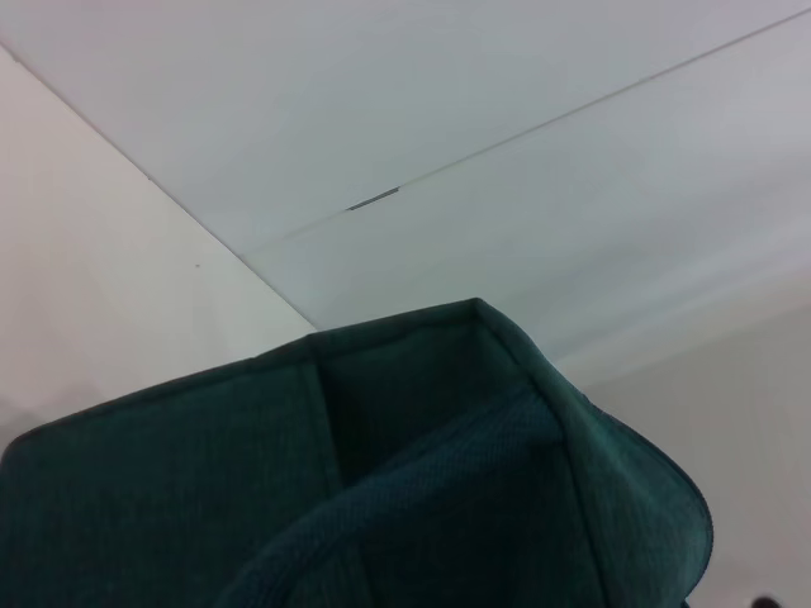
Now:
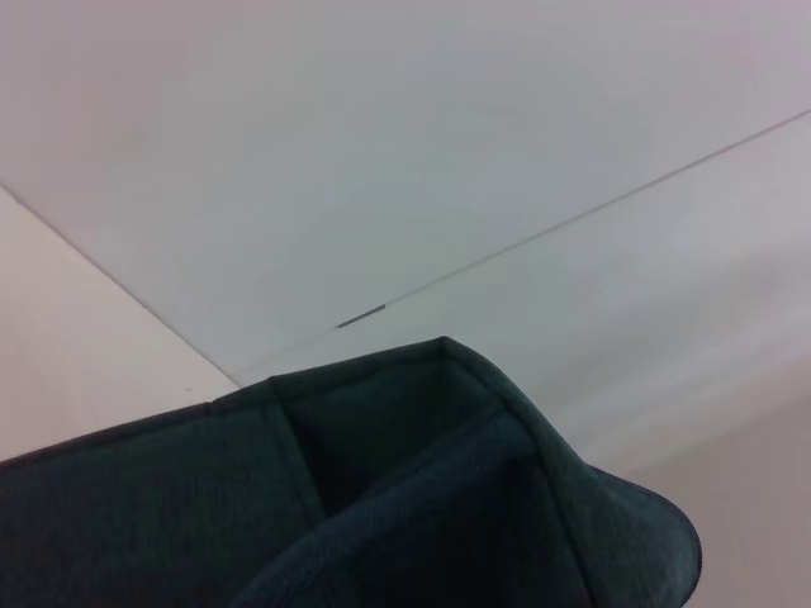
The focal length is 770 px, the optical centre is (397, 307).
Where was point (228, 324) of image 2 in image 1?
[236, 202]
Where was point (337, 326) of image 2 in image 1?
[348, 209]
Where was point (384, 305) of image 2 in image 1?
[397, 189]
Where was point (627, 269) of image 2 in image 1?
[651, 160]
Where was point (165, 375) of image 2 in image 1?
[171, 250]
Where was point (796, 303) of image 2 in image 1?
out of view
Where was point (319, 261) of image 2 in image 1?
[330, 138]
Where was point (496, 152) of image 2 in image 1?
[519, 23]
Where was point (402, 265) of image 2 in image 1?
[416, 146]
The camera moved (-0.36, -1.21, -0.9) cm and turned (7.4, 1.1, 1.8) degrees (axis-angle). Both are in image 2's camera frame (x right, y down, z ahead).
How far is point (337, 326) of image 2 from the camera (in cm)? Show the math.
Same point in image 1: (348, 209)
Lens distortion: small
Without the rotation = (348, 209) rotated by (-7.4, -1.1, -1.8) degrees = (332, 311)
Shift in y = 311 - 326 = -15 px
Pixels from centre = 311 - 307 = 4 px
Depth = (focal length * move down - pixels from centre * move ahead) / shift = (770 * (-1.21) - 4 * (-0.9)) / (-15) = (-931.7 - (-3.6)) / (-15) = -928.1 / (-15) = 61.9 cm
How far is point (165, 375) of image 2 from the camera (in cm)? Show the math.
Same point in image 1: (171, 250)
Lens distortion: small
Without the rotation = (171, 250) rotated by (-7.4, -1.1, -1.8) degrees = (155, 357)
Shift in y = 357 - 375 = -18 px
Pixels from centre = 357 - 307 = 50 px
Depth = (focal length * move down - pixels from centre * move ahead) / shift = (770 * (-1.21) - 50 * (-0.9)) / (-18) = (-931.7 - (-45)) / (-18) = -886.7 / (-18) = 49.3 cm
